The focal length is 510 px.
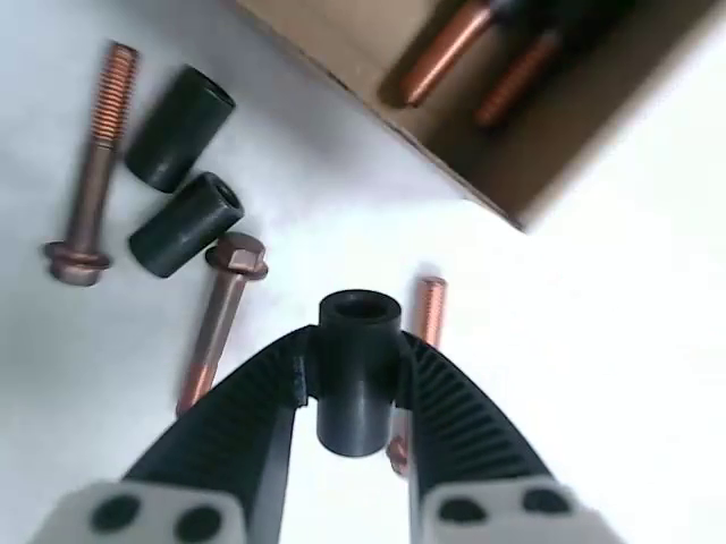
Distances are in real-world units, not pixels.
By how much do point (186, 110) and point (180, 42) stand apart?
2.4 cm

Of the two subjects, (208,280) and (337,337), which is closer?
(337,337)

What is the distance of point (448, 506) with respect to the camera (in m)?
0.076

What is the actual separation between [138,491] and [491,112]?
0.131 m

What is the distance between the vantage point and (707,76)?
16.1cm

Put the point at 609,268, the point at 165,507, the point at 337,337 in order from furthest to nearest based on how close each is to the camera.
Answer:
the point at 609,268
the point at 337,337
the point at 165,507

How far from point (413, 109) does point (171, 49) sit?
76 millimetres

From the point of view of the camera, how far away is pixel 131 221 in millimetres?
173

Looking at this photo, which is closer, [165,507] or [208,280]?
[165,507]

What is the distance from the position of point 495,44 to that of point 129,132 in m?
0.116

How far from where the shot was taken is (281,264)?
0.586ft

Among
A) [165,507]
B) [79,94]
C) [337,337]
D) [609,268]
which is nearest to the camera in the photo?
[165,507]

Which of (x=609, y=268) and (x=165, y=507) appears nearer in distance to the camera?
(x=165, y=507)

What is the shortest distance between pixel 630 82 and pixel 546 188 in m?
0.029

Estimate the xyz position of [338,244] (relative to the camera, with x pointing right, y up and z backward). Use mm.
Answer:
(-12, 10, -177)

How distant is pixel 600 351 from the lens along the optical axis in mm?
191

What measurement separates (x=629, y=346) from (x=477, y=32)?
0.407 feet

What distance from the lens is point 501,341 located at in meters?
0.189

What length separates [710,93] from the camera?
0.163 meters

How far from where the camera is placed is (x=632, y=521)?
0.215 m

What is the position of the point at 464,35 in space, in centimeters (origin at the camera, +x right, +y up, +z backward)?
(2.6, 6.7, -14.6)

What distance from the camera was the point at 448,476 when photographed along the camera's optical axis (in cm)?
8.4

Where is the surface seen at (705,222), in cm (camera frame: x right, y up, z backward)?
(11.4, 1.7, -17.6)
